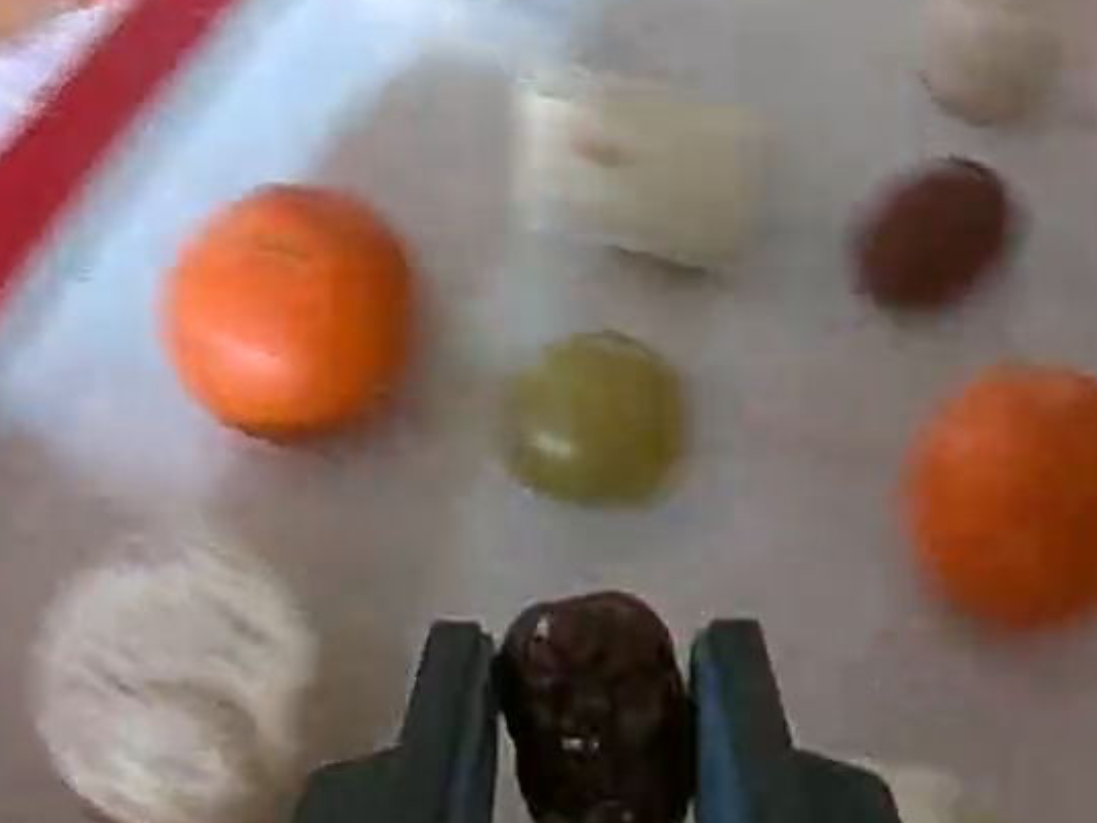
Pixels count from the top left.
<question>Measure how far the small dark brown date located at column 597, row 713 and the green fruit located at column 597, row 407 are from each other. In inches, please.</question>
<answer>2 in</answer>
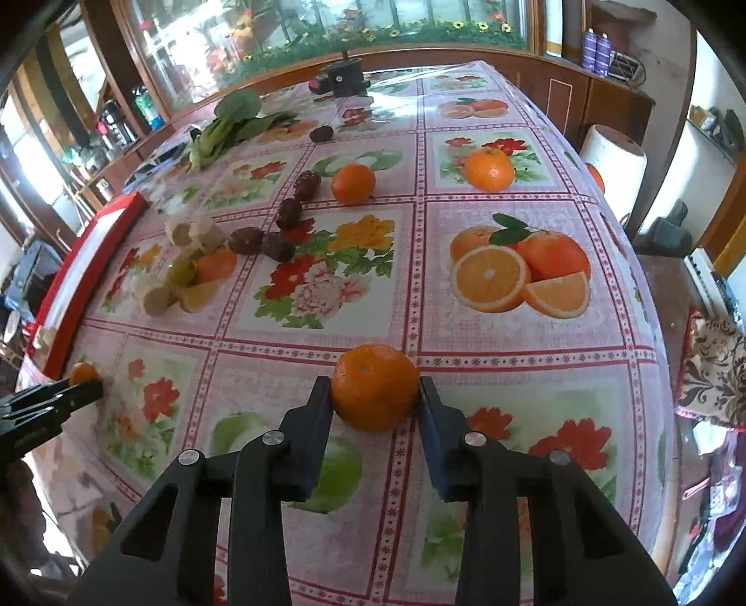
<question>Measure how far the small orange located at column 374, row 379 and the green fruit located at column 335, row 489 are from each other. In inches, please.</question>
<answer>2 in</answer>
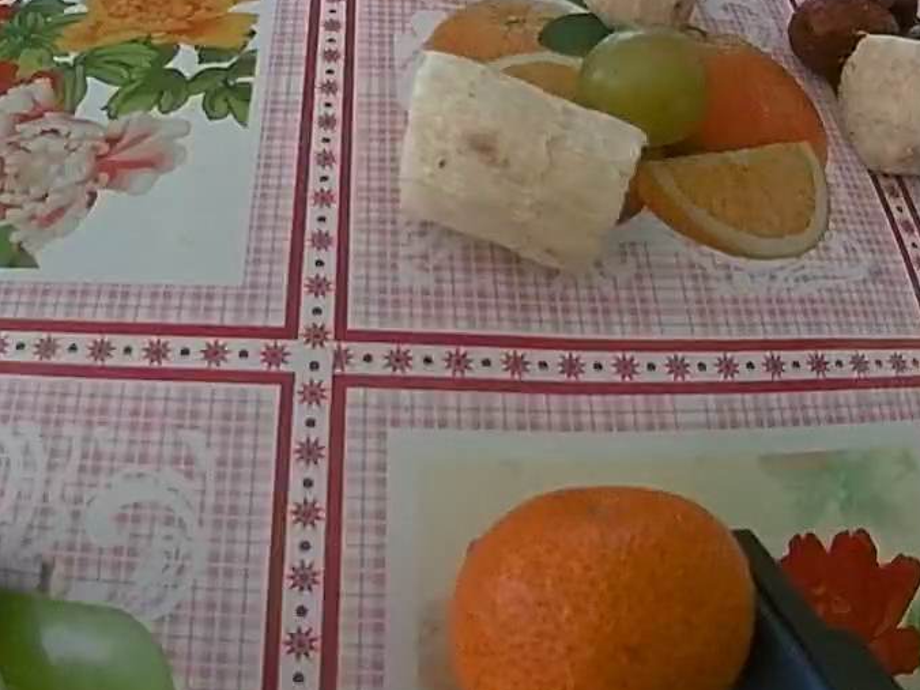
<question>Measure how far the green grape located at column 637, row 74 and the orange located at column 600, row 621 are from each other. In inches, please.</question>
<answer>4 in</answer>
